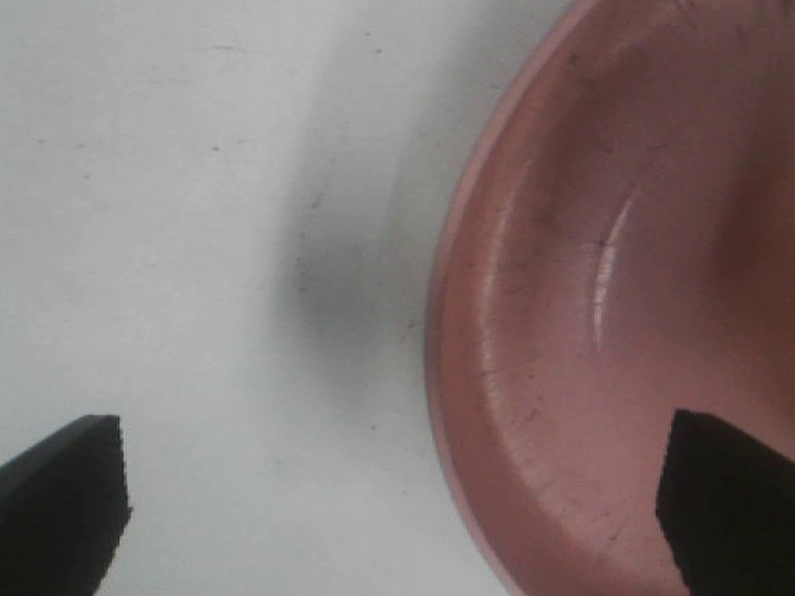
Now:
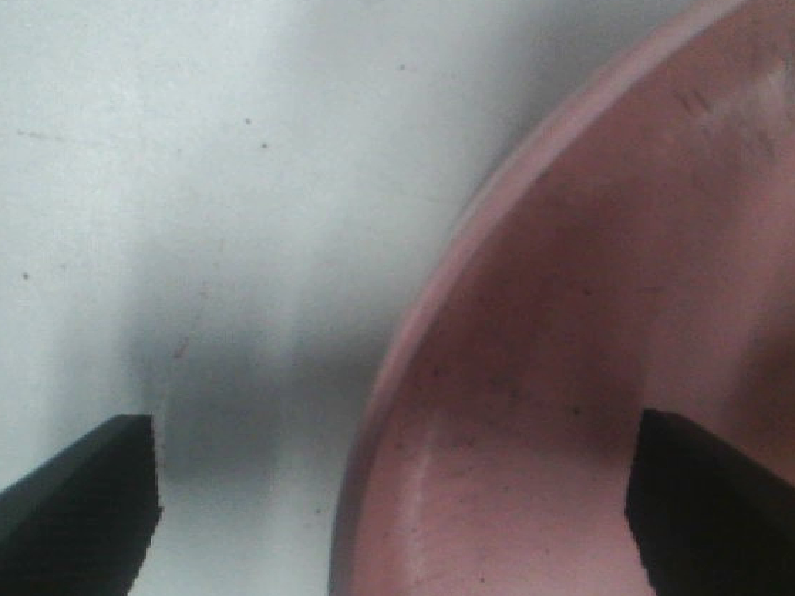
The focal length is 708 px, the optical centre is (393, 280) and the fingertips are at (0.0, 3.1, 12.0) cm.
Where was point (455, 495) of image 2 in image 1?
[511, 307]
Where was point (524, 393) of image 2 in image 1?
[561, 228]
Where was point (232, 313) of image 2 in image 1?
[352, 176]
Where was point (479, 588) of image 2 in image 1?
[529, 383]
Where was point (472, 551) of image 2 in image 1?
[525, 352]
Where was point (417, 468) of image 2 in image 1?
[482, 284]
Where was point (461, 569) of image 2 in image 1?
[516, 366]
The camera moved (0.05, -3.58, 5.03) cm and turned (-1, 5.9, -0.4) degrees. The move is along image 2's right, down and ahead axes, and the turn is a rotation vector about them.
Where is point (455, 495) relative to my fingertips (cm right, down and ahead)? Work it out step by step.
Same point in image 1: (511, 307)
Lens distortion: small
Without the rotation = (511, 307) rotated by (1, -5.9, 0.4) degrees = (437, 295)
Disparity in y = 295 - 495 = -200 px
Pixels from centre = 295 - 280 = 15 px
Depth = (focal length * move down - pixels from centre * move ahead) / disparity = (708 * (-3.58) - 15 * 5.03) / (-200) = (-2534.64 - 75.45) / (-200) = -2610.09 / (-200) = 13.1 cm
Right of the camera = (x - centre x) * depth / focal length = (455 - 393) * 13.1 / 708 = 1.1 cm
Down from the camera = (y - centre y) * depth / focal length = (495 - 280) * 13.1 / 708 = 4.0 cm
Offset = (right, down, depth) - fingertips = (1.1, 4.0, 13.1) - (0.0, 3.1, 12.0) = (1.1, 0.9, 1.1) cm
Would closing now pinch that exact spot? maybe
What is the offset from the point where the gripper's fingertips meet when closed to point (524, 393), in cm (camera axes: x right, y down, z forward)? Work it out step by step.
Same point in image 1: (561, 228)
Lens distortion: small
Without the rotation = (561, 228) rotated by (1, -5.9, 0.4) degrees = (486, 218)
Disparity in y = 218 - 393 = -175 px
Pixels from centre = 218 - 280 = -62 px
Depth = (focal length * move down - pixels from centre * move ahead) / disparity = (708 * (-3.58) - (-62) * 5.03) / (-175) = (-2534.64 - (-311.86)) / (-175) = -2222.78 / (-175) = 12.7 cm
Right of the camera = (x - centre x) * depth / focal length = (524 - 393) * 12.7 / 708 = 2.3 cm
Down from the camera = (y - centre y) * depth / focal length = (393 - 280) * 12.7 / 708 = 2.0 cm
Offset = (right, down, depth) - fingertips = (2.3, 2.0, 12.7) - (0.0, 3.1, 12.0) = (2.3, -1.1, 0.7) cm
Would closing now pinch that exact spot? maybe
